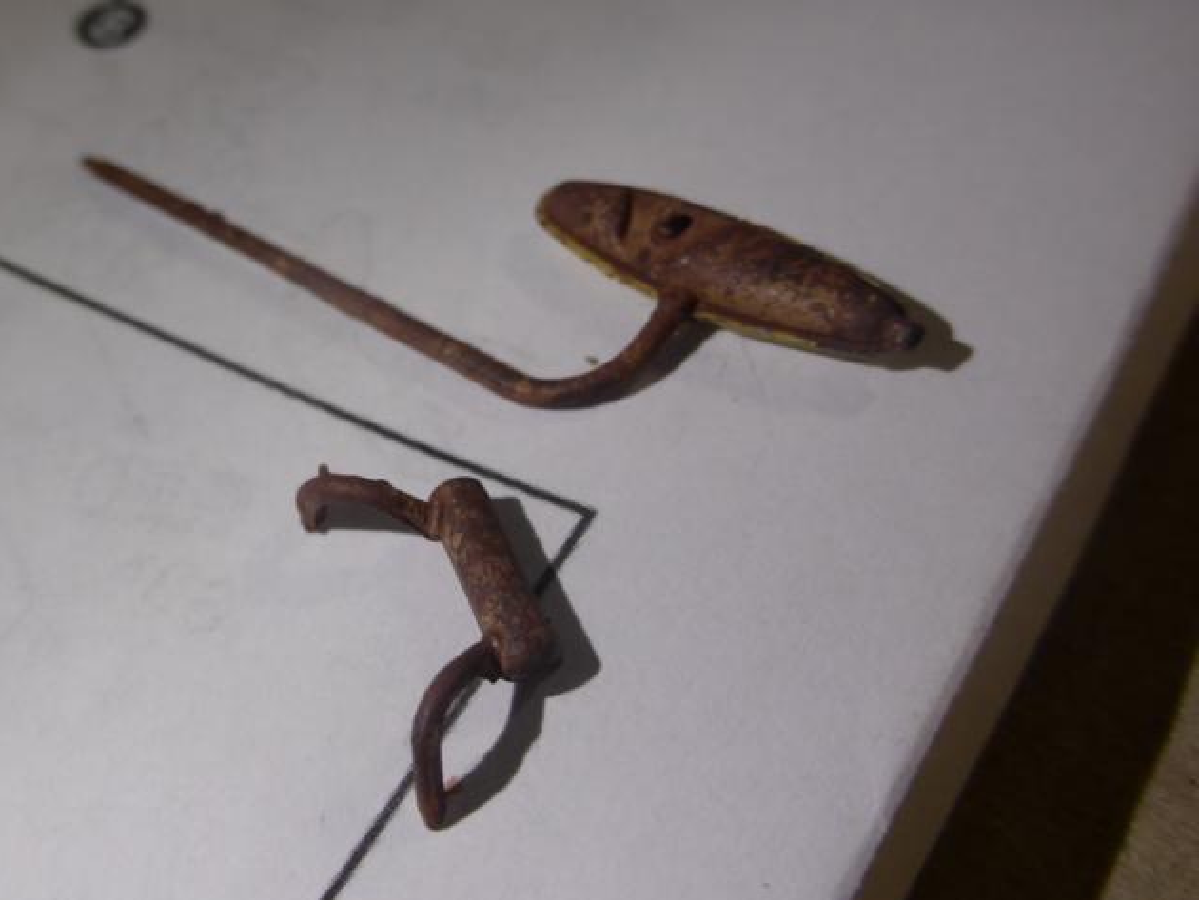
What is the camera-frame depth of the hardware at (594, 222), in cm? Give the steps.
Edge pixels: (85, 159), (924, 332)
Real span across the view ≈ 5.8 cm
Span in pixels = √((924 - 85)² + (332 - 159)²) = 857 px
Focal length ≈ 1540 px
Depth = focal length · real span / span in pixels = 1540 · 5.8 / 857 = 10.4 cm
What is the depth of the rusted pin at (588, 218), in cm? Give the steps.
Edge pixels: (85, 161), (920, 342)
Real span across the view ≈ 5.8 cm
Span in pixels = √((920 - 85)² + (342 - 161)²) = 854 px
Depth = focal length · real span / span in pixels = 1540 · 5.8 / 854 = 10.5 cm
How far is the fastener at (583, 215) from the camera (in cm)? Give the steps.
Edge pixels: (87, 157), (921, 337)
Real span across the view ≈ 5.8 cm
Span in pixels = √((921 - 87)² + (337 - 157)²) = 853 px
Depth = focal length · real span / span in pixels = 1540 · 5.8 / 853 = 10.5 cm
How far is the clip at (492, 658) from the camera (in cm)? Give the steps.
Edge pixels: (304, 481), (444, 822)
Real span across the view ≈ 2.0 cm
Span in pixels = √((444 - 304)² + (822 - 481)²) = 369 px
Depth = focal length · real span / span in pixels = 1540 · 2.0 / 369 = 8.3 cm
